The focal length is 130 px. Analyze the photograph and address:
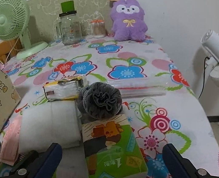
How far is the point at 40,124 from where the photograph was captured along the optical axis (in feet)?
0.474

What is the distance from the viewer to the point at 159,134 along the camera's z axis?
0.480 ft

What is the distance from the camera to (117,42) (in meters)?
0.457

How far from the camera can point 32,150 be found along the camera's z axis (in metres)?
0.125

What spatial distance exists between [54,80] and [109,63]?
0.133 meters

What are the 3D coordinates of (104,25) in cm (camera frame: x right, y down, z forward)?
(-2.3, -27.4, 51.2)

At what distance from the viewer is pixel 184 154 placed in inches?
4.67

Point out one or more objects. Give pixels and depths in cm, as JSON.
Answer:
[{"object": "soft packs", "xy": [113, 149], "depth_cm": 11.0}]

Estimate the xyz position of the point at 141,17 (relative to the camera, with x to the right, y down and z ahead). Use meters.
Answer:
(0.123, -0.293, 0.453)

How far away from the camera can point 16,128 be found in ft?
0.511

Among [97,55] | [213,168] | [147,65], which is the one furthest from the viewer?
[97,55]

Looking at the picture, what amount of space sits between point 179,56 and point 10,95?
744 mm

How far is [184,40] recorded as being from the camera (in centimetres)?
57.3

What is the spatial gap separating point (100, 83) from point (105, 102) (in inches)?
0.90

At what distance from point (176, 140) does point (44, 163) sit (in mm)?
146

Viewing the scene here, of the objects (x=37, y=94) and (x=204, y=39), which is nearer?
(x=37, y=94)

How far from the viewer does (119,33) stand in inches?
17.87

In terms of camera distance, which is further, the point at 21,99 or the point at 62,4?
the point at 62,4
